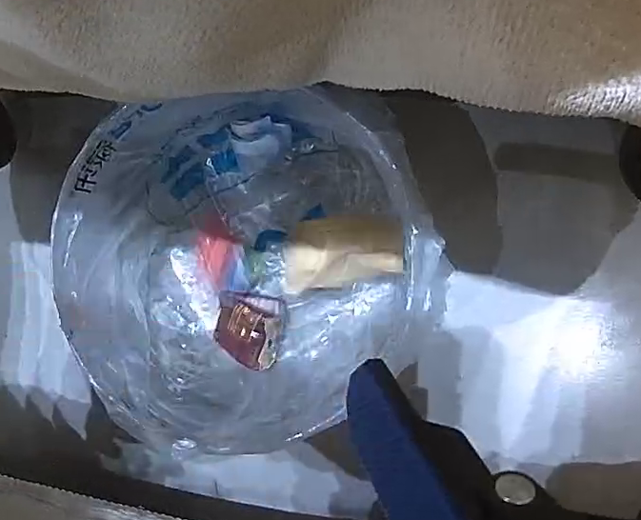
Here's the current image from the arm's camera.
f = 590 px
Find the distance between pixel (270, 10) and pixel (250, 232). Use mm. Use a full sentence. Measured in 3D, the distance from pixel (270, 10) to pixel (250, 232) is 366 millimeters.
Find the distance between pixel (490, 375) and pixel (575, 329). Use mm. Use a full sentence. Measured in 3D, the distance from pixel (490, 375) to pixel (575, 329) is 81 millimeters.
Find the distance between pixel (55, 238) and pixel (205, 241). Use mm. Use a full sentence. Measured in 3D, the distance from pixel (55, 238) to pixel (205, 241) is 142 millimeters.
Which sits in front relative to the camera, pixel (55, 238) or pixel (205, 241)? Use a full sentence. Measured from the camera, the closer of pixel (55, 238) and pixel (205, 241) is pixel (55, 238).
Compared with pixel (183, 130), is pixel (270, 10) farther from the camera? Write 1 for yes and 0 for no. 0
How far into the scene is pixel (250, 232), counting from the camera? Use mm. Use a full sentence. In camera coordinates, pixel (250, 232) has a depth of 475 millimeters.
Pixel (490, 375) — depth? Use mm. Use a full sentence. Pixel (490, 375) appears at a camera distance of 467 millimeters.
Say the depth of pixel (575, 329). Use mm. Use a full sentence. The z-distance from the camera to pixel (575, 329) is 451 millimeters.
